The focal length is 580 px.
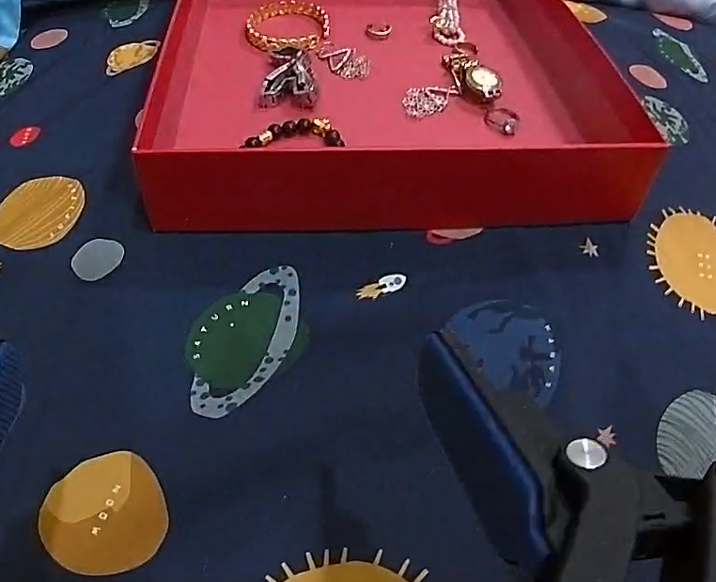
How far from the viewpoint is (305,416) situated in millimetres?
208

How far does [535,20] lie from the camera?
1.167ft

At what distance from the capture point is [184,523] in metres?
0.179

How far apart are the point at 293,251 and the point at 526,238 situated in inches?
4.31

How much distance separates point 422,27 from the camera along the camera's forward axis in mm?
372

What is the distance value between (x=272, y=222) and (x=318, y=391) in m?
0.080

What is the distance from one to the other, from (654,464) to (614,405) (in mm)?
32

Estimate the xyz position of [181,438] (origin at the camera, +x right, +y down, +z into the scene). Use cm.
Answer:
(-6.0, 5.5, 19.7)

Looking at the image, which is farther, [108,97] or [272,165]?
[108,97]

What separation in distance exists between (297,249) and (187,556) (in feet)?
0.448

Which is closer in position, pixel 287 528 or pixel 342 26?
pixel 287 528

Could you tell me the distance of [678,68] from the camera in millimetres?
379

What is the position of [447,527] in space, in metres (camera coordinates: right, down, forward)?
(0.034, 0.082, 0.189)

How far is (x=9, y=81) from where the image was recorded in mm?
317

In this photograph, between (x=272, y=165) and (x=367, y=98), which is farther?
(x=367, y=98)

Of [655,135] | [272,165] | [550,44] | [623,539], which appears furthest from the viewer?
[550,44]

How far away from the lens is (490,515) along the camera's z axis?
89 mm

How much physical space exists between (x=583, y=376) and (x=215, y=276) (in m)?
0.161

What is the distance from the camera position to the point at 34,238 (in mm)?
240

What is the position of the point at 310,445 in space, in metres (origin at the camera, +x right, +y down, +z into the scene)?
(-0.015, 0.055, 0.202)

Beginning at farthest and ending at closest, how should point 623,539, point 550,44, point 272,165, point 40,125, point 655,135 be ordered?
point 550,44 > point 40,125 > point 655,135 > point 272,165 > point 623,539

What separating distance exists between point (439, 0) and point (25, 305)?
0.355 meters

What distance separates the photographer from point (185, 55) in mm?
302
